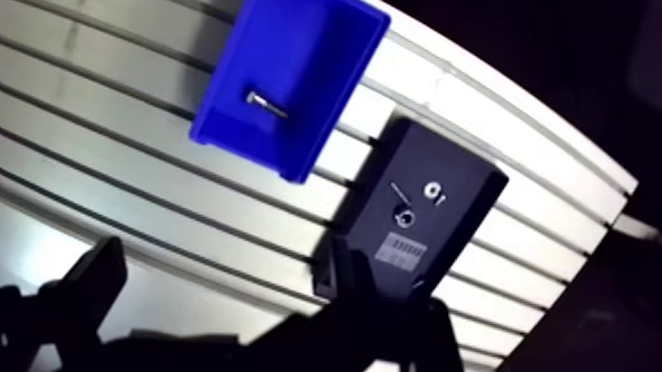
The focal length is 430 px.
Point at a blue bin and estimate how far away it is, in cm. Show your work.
Position in the image: (309, 30)
Opposite edges: (226, 45), (346, 103)
Apparent size = sqrt((346 - 226)^2 + (103 - 45)^2) = 133 px
Physical size ≈ 10.1 cm
Distance = focal length * physical size / apparent size = 430 * 10.1 / 133 = 32.7 cm
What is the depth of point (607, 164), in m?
0.42
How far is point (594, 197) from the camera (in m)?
0.44
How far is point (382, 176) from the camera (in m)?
0.40
